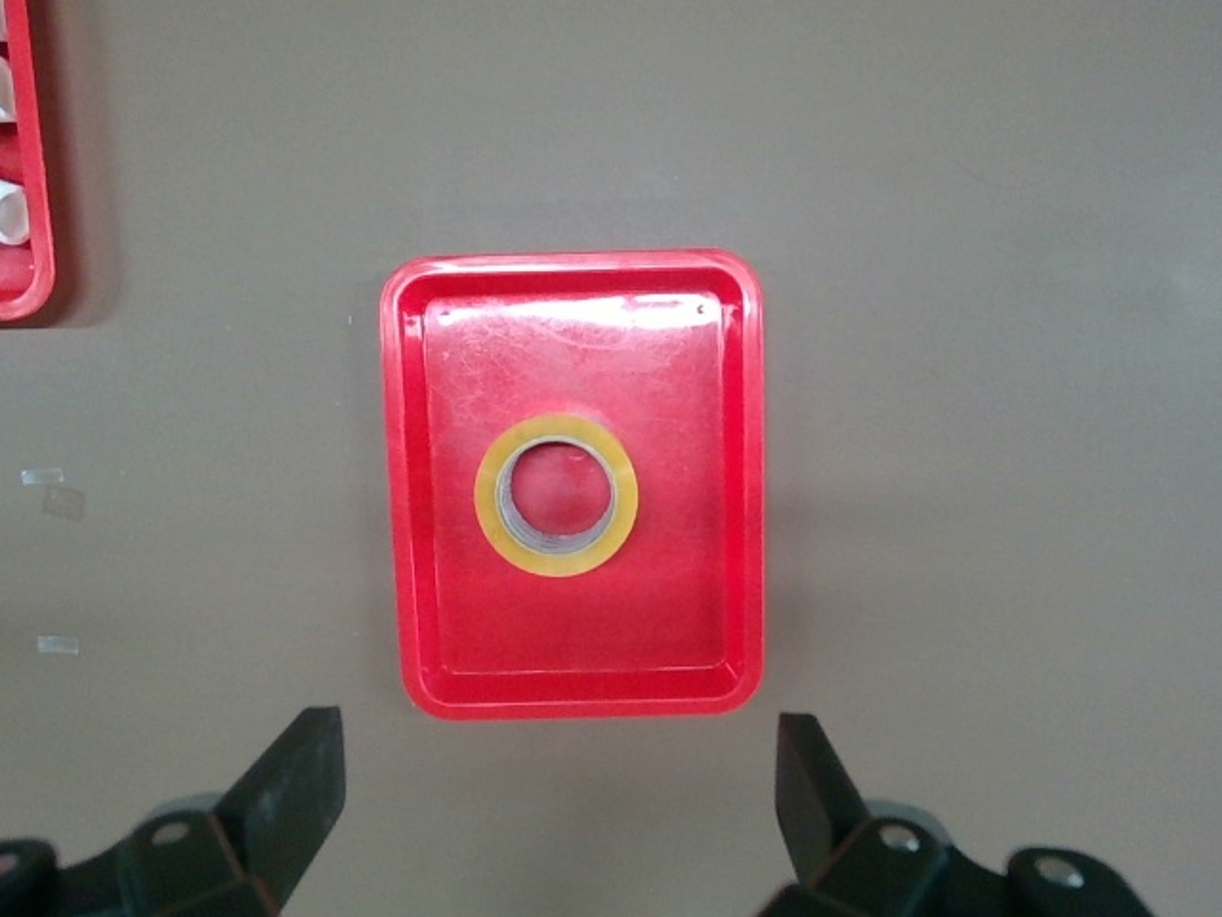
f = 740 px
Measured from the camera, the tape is 22 in away.
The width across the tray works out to 10 in.
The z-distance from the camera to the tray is 22 in.
